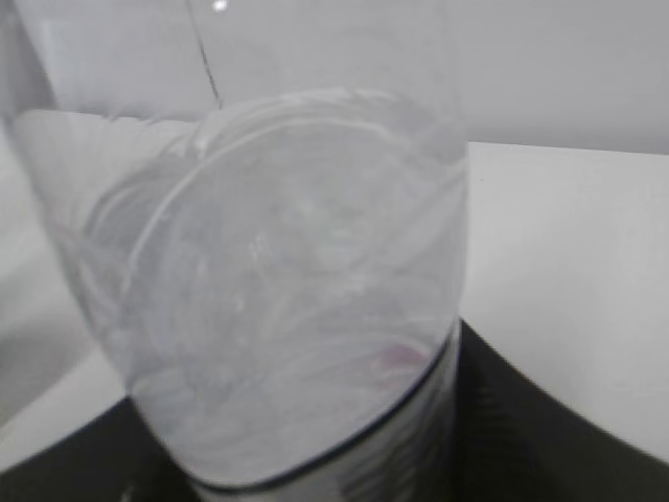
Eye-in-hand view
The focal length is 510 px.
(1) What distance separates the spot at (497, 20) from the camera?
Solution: Approx. 0.346 m
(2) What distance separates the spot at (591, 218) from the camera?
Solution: Approx. 0.290 m
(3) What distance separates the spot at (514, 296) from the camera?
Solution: Approx. 0.251 m
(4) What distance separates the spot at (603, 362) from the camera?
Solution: Approx. 0.212 m
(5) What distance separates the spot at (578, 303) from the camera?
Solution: Approx. 0.240 m
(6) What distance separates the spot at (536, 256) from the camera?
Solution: Approx. 0.272 m
